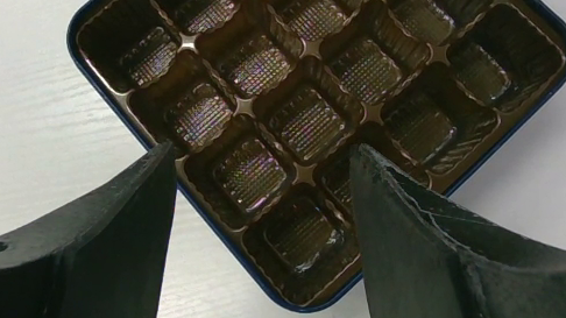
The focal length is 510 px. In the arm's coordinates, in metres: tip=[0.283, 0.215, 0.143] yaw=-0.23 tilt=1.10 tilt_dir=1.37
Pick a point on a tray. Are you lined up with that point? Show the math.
Tray: at (288, 42)
Spot straight below the gripper: (276, 178)
Gap right in the picture ≈ 0.007 m
Gap up in the picture ≈ 0.071 m
Picture right, in the arm's axes = (cos(yaw), sin(yaw)) = (cos(-0.23), sin(-0.23)) = (0.974, -0.228)
Picture up, in the arm's axes = (-sin(yaw), cos(yaw)) = (0.228, 0.974)
Move = gap right × picture right + gap up × picture up = 0.007 × (0.974, -0.228) + 0.071 × (0.228, 0.974) = (0.023, 0.068) m
New position = tip + move = (0.283, 0.215) + (0.023, 0.068) = (0.306, 0.283) m
Distance to move = √(0.023² + 0.068²) = 0.072 m
Lined up (within 0.02 m)? 0.072 ≥ 0.02, so no
